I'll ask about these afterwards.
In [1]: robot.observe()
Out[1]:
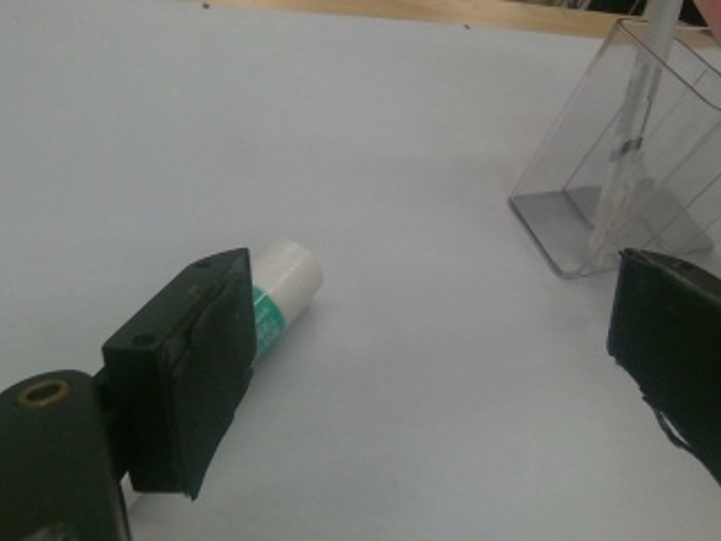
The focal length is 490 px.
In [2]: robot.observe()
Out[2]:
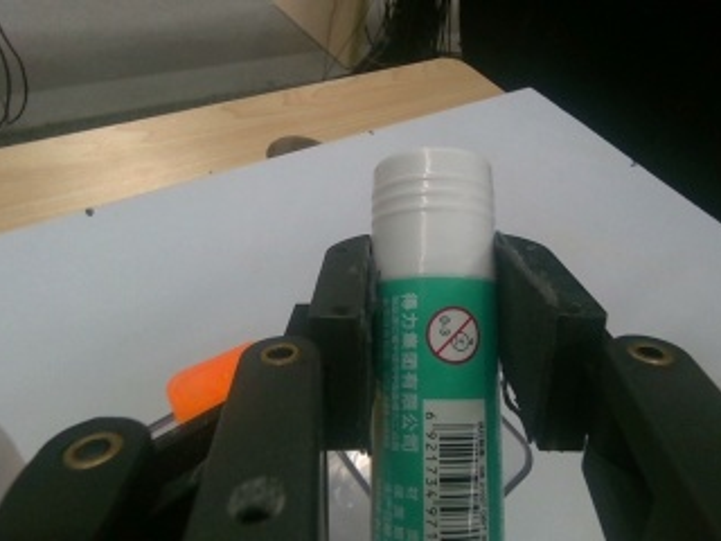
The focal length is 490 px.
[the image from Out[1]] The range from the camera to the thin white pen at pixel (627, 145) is 197 mm.
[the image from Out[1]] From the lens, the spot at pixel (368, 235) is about 229 mm away.
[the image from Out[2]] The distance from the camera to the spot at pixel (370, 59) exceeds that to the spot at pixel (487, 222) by 1345 mm.
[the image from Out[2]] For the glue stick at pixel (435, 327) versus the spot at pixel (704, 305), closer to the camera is the glue stick at pixel (435, 327).
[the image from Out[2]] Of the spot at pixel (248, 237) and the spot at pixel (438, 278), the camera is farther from the spot at pixel (248, 237).
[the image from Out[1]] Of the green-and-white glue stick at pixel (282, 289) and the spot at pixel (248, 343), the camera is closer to the spot at pixel (248, 343).
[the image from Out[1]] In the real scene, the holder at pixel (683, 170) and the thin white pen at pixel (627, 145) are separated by 24 mm, point to point.
